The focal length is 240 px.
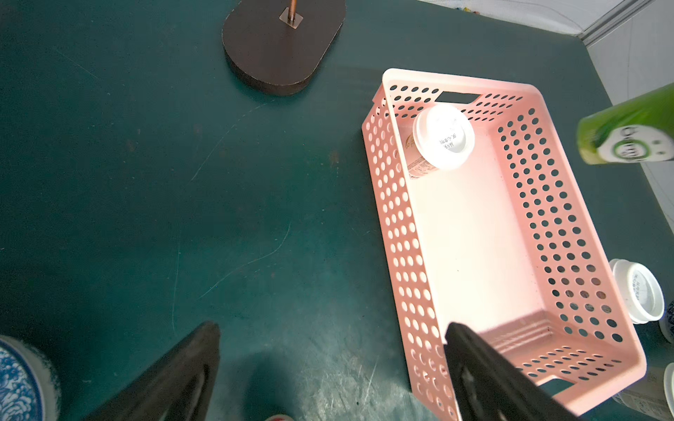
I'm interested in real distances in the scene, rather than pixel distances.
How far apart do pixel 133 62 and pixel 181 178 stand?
0.454ft

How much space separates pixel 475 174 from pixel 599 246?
15.5 cm

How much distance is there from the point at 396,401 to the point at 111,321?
0.910 ft

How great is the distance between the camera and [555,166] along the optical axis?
0.31 metres

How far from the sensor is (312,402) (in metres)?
0.23

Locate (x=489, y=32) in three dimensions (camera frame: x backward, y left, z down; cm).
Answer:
(-46.9, -31.1, -31.9)

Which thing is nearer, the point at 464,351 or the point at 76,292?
the point at 464,351

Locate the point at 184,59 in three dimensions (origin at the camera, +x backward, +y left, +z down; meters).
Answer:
(-0.277, 0.175, -0.159)

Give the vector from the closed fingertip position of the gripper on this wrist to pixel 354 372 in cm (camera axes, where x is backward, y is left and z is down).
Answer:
(-14.8, -2.1, 11.2)

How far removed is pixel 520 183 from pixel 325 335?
0.36 meters

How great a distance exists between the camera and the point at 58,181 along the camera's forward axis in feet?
0.70

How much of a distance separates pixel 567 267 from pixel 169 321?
46.1 cm

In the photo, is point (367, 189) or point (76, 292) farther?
point (367, 189)

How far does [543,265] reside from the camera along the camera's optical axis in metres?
0.33

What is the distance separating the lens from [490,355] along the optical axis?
7.5 centimetres

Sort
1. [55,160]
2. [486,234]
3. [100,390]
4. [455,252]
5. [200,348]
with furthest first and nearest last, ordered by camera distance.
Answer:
1. [486,234]
2. [455,252]
3. [55,160]
4. [100,390]
5. [200,348]

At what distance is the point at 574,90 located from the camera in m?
0.51

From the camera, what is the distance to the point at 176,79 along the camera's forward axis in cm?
26.9

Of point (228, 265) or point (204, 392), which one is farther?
point (228, 265)

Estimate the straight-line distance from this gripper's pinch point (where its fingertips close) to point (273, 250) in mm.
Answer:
169

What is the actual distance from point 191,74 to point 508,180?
46.0cm

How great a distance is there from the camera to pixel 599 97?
531 mm

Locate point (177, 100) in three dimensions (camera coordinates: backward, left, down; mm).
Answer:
(-263, 174, -108)

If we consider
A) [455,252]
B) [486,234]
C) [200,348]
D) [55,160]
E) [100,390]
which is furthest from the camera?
[486,234]

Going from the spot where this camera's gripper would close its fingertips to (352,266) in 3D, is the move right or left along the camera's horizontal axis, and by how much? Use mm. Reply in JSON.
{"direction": "right", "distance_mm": 22}

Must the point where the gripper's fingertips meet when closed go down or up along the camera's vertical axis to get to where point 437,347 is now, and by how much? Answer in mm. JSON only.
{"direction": "down", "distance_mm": 66}

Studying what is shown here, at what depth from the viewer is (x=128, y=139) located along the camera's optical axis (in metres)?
0.24
